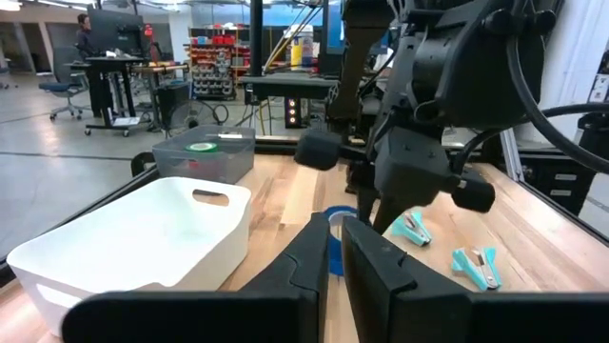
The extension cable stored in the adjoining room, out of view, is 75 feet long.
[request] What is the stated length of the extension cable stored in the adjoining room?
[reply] The extension cable is stated to be 75 feet long.
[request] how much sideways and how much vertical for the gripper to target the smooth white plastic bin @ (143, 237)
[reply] About 8.2 in left and 5.5 in down.
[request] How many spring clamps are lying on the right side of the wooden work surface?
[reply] Two spring clamps.
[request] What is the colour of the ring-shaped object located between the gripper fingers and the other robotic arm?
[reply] The ring-shaped object is blue.
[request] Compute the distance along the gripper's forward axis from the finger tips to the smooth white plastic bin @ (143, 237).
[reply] 8.7 in or so.
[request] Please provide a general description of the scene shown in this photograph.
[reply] The photograph shows a wooden work surface in a workshop or laboratory, with plastic bins on the left and a black robotic arm reaching in from above. Dark gripper fingers are visible at the bottom edge of the image. In the background there are desks, an office chair and shelving that holds many small items.
